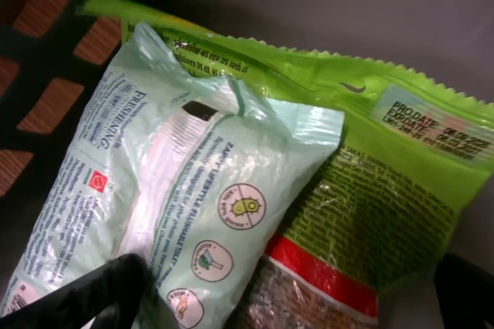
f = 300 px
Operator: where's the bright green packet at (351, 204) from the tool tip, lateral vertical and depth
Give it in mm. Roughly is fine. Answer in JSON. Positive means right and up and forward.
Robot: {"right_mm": 21, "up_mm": 16, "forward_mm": 13}
